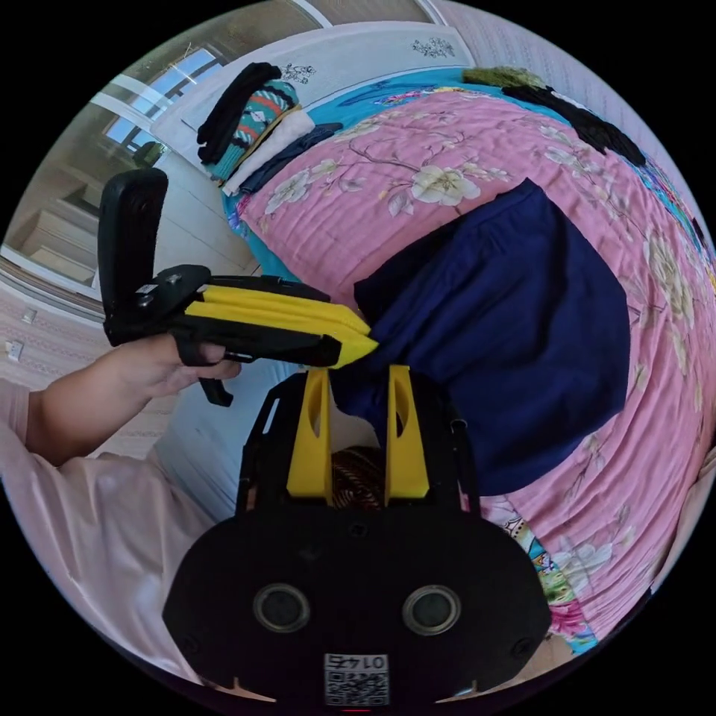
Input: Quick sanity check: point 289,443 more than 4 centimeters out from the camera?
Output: Yes.
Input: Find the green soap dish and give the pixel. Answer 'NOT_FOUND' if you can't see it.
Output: NOT_FOUND
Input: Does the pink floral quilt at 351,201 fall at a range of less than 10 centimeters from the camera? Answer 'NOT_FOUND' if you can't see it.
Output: No.
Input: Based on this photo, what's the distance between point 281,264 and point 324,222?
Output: Roughly 12.8 centimeters.
